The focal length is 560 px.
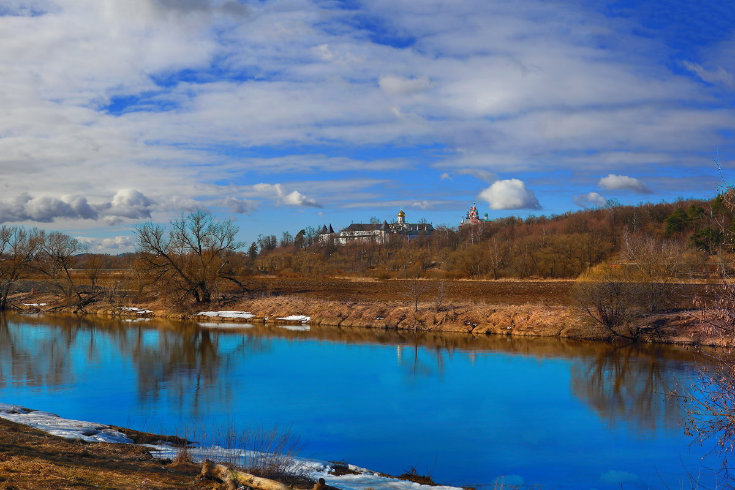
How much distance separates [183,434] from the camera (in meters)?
12.0

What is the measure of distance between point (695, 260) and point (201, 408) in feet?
102

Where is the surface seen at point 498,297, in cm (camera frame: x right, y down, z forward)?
(923, 368, 3938)

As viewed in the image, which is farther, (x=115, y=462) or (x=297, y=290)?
(x=297, y=290)

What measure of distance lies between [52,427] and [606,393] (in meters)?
14.7

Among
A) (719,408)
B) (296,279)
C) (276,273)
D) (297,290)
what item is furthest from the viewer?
(276,273)

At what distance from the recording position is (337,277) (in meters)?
66.3

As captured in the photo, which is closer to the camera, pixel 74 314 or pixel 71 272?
pixel 74 314

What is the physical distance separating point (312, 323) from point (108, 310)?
1792 centimetres

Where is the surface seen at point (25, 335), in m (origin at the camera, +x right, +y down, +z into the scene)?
(-17.98, 4.75, 29.45)

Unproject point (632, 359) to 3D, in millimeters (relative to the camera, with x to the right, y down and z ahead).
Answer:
(10430, 4497, 22062)

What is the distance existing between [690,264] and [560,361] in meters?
14.9

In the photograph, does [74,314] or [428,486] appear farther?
[74,314]

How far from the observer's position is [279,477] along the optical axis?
8188mm

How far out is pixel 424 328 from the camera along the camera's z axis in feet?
103

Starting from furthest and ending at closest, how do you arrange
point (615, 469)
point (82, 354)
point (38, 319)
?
point (38, 319) > point (82, 354) > point (615, 469)

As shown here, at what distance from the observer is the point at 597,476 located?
10.4m

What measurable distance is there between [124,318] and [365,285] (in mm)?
20870

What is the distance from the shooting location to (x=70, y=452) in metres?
8.69

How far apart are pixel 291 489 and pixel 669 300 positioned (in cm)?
2667

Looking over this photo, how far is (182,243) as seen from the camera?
1657 inches

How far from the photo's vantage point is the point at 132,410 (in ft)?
46.9

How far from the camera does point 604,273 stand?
92.4 ft
